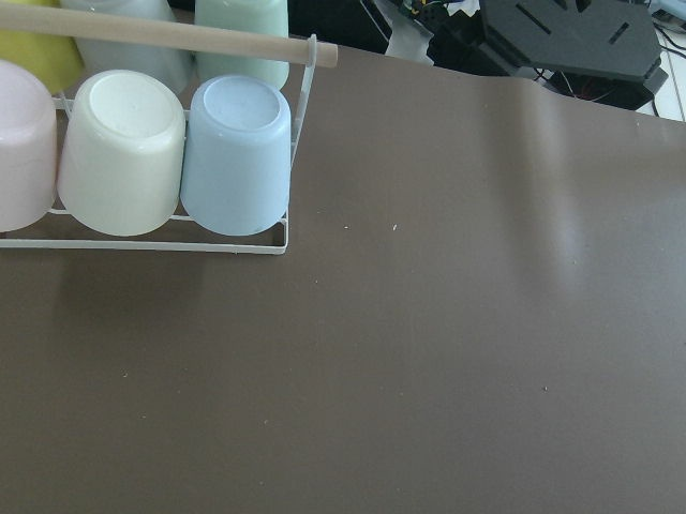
Query: In this picture, how far from the camera is the spot at <527, 114>? No need to be exact.
Result: 56cm.
Query: Let me know the depth of the spot at <482, 483>. No need to be exact.
Result: 41cm.
Query: The spot at <601, 255> and the spot at <237, 345>: which of them is farther from the lens?
Result: The spot at <601, 255>.
Query: How far is the spot at <465, 489> from me, looking through this camera? No need to be exact.
Result: 40cm.
Query: How far away does the spot at <283, 410> sit from the point where this was shot? No need to be exact.
Result: 39cm.
Query: How far does the camera sit from the spot at <184, 417>? No need to be exact.
Result: 37cm.
Query: Say how far the spot at <527, 114> is from the spot at <601, 255>. No need to be exact.
Result: 17cm.
